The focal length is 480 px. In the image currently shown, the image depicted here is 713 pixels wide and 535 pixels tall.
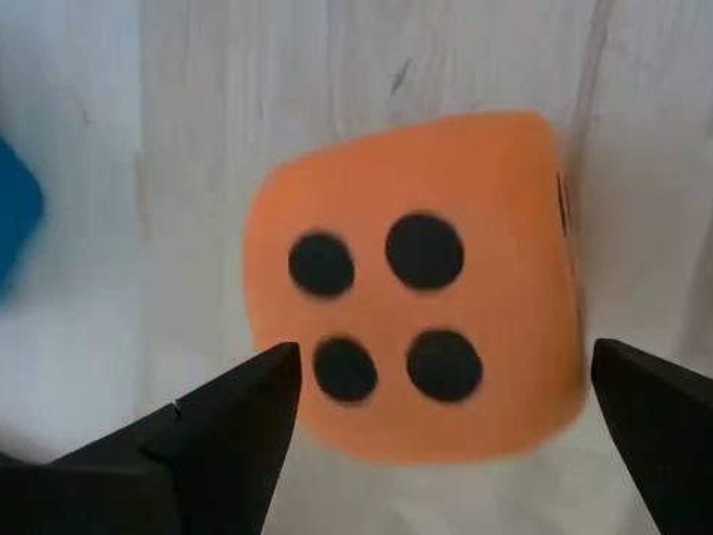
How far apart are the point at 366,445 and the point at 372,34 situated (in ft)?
0.466

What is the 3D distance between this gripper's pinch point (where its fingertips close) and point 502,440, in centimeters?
2.9

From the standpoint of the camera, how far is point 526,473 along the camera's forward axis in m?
0.195

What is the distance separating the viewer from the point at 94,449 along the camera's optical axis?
65 millimetres

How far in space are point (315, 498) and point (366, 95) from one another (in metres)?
0.196

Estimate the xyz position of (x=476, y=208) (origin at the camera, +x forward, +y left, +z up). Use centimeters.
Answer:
(10.2, -2.6, 1.3)

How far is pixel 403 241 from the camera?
0.364 ft

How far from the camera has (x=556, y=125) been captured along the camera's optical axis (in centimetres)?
15.9

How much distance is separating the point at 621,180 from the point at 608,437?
99mm

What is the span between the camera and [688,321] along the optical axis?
15.6 centimetres

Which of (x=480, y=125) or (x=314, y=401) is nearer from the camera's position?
(x=480, y=125)

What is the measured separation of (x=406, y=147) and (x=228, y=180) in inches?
5.19

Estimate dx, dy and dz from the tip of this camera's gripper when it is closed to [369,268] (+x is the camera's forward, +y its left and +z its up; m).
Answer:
(0.009, 0.017, 0.020)

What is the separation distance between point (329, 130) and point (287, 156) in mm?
22

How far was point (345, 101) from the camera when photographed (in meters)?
0.189

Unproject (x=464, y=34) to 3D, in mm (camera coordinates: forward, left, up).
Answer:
(164, -38, 81)

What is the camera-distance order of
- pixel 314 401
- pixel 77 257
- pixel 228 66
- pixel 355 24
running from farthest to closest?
pixel 77 257, pixel 228 66, pixel 355 24, pixel 314 401

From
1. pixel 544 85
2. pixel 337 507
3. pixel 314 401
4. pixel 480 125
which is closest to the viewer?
pixel 480 125

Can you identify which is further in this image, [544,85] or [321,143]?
[321,143]

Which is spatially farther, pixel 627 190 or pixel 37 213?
pixel 37 213

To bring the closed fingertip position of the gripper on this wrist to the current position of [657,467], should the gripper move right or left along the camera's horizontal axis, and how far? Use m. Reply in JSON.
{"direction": "right", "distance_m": 0.033}

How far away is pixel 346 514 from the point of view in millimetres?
242

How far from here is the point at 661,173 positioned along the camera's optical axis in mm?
149

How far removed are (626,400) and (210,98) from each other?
19.6cm

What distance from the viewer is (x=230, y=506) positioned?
7.6cm

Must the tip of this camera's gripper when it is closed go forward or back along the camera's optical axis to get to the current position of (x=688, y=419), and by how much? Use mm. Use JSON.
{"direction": "back", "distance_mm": 37}

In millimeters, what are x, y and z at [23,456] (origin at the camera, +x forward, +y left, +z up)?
(347, 228, -130)
